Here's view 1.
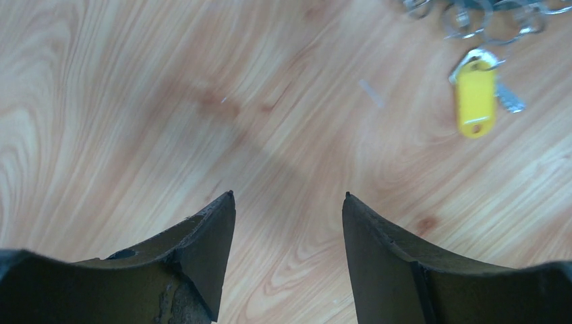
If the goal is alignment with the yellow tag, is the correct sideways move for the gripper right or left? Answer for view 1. Right
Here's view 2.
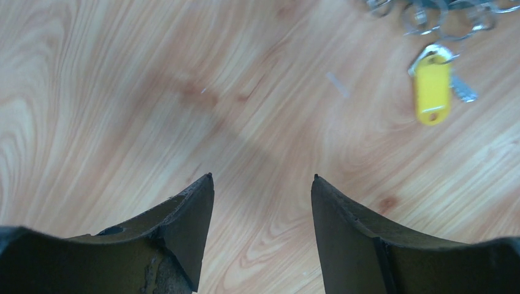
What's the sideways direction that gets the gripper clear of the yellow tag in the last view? Left
